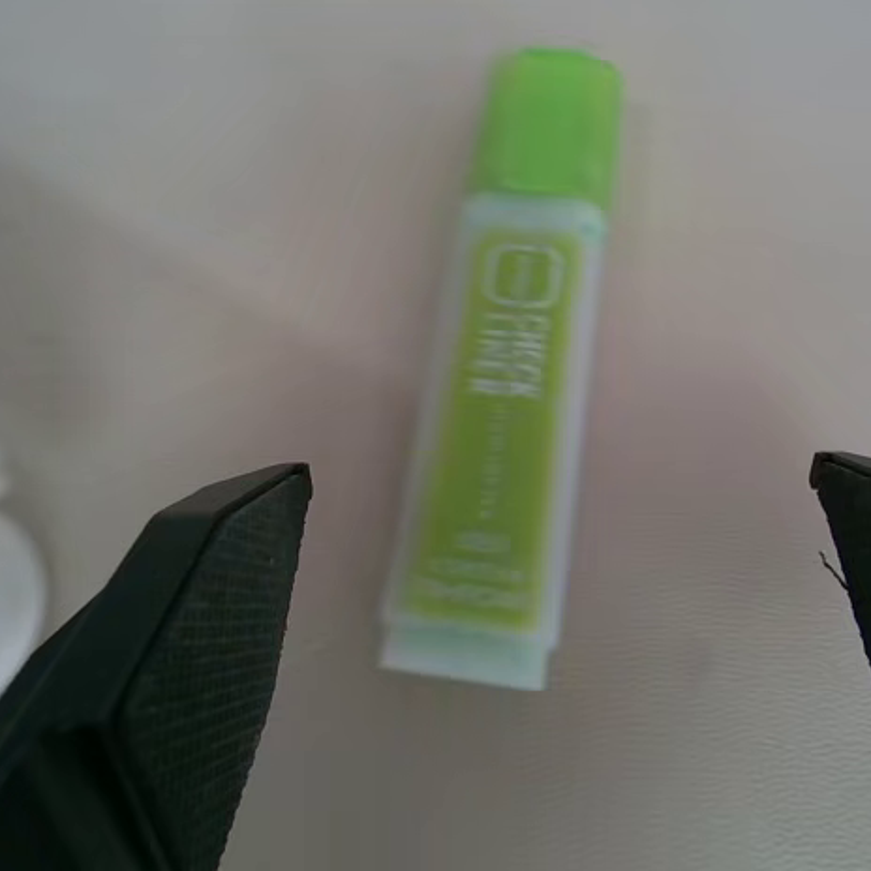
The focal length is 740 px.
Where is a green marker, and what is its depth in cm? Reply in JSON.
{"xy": [511, 458], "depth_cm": 11.4}
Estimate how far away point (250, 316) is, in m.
0.136
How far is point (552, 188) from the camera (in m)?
0.127
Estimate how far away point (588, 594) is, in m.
0.116
